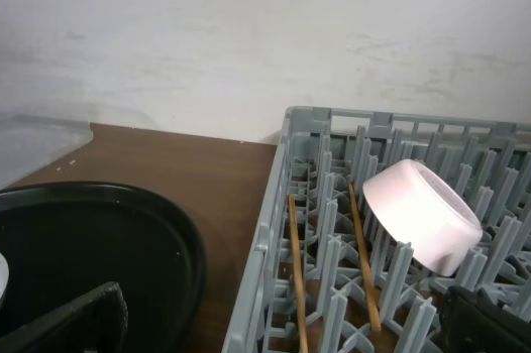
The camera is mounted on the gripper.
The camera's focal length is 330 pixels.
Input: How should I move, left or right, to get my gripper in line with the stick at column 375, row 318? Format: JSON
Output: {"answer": "right"}
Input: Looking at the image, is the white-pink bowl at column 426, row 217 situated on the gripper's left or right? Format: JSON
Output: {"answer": "right"}
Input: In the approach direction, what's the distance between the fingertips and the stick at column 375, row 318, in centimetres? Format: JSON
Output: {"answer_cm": 13.2}
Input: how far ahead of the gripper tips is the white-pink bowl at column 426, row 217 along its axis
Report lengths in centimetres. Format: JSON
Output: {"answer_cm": 16.8}
